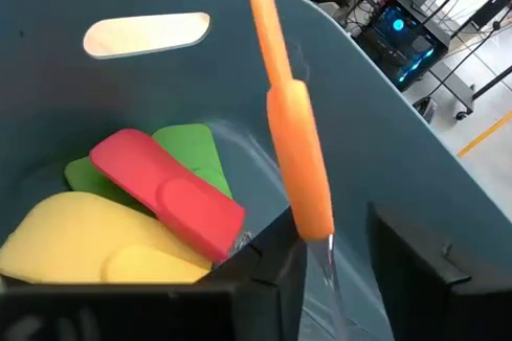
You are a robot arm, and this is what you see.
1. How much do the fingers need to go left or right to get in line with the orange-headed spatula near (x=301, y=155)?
left: 0.4 in
